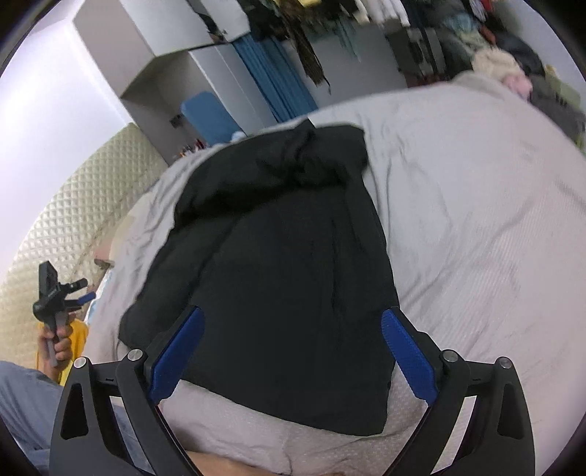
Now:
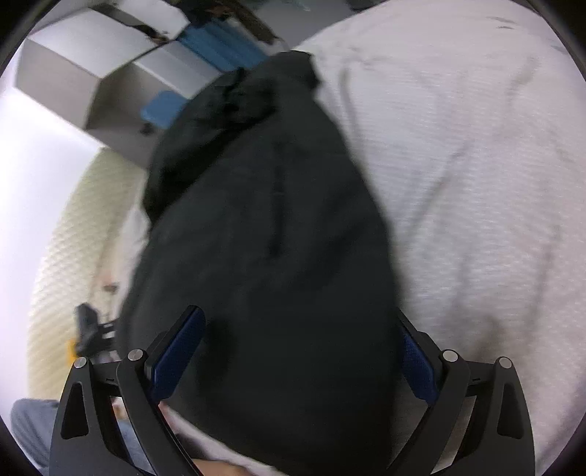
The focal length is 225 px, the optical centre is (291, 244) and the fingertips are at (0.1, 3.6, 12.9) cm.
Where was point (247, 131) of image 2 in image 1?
[303, 190]
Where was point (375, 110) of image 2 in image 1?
[404, 216]
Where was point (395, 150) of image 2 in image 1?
[409, 254]
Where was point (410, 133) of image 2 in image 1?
[422, 246]
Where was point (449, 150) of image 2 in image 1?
[443, 263]
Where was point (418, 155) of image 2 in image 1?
[423, 262]
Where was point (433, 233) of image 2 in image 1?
[419, 313]
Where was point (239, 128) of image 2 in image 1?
[296, 185]
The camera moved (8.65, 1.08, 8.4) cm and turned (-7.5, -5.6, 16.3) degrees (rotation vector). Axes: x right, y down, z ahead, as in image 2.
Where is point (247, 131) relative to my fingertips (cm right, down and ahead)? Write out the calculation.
Same point in image 1: (303, 190)
Lens distortion: too large to triangulate
Estimated depth ~ 28.6 cm
Right of the camera ~ -6.3 cm
Down from the camera ~ -16.1 cm
Offset = (right, down, depth) - fingertips = (-6.3, -16.1, 28.6) - (0.1, 3.6, 12.9) = (-6.4, -19.7, 15.7) cm
If I closed now, would that point be between the fingertips? no
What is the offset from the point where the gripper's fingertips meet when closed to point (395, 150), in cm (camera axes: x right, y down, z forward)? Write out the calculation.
Same point in image 1: (409, 254)
Lens distortion: too large to triangulate
Estimated depth ~ 16.1 cm
Right of the camera ~ 8.7 cm
Down from the camera ~ -7.9 cm
Offset = (right, down, depth) - fingertips = (8.7, -7.9, 16.1) - (0.1, 3.6, 12.9) = (8.6, -11.5, 3.2) cm
If I closed now, would that point be between the fingertips? no
